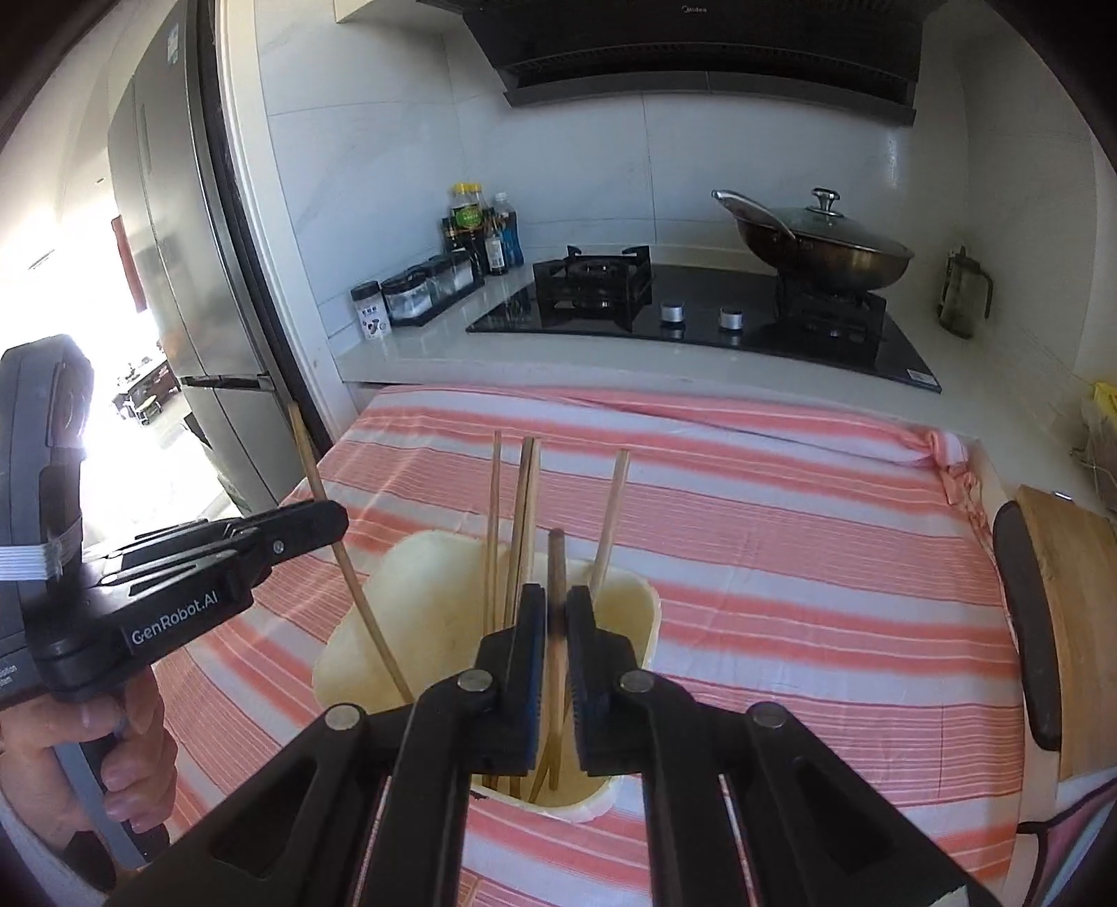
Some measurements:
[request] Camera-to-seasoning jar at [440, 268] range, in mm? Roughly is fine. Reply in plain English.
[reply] The distance between the lens and the seasoning jar at [440, 268] is 795 mm.
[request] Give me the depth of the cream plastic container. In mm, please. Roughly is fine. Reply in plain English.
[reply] The range from the camera to the cream plastic container is 259 mm.
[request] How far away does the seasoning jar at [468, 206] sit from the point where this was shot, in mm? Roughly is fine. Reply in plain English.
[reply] In this image, the depth of the seasoning jar at [468, 206] is roughly 864 mm.
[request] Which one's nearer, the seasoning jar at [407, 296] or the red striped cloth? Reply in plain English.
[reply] Between the red striped cloth and the seasoning jar at [407, 296], the nearer to the camera turns out to be the red striped cloth.
